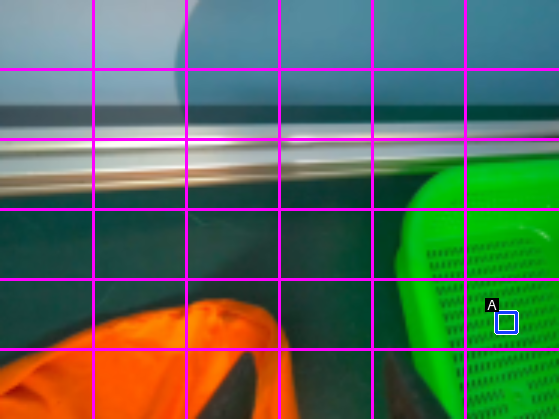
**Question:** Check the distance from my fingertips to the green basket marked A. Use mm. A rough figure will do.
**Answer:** around 269 millimetres

